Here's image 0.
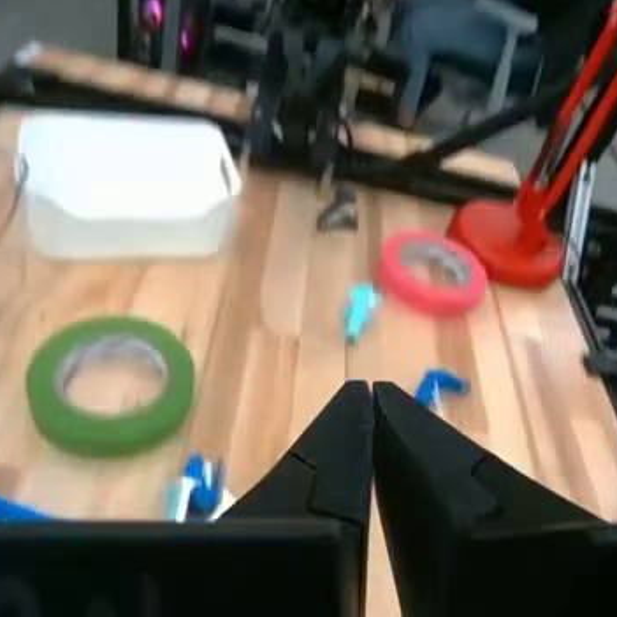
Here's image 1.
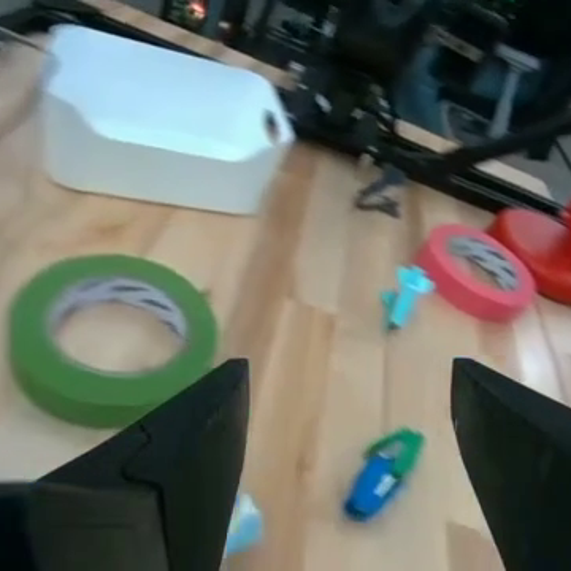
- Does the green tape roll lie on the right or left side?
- Left
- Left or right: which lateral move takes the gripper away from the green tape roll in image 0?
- Right
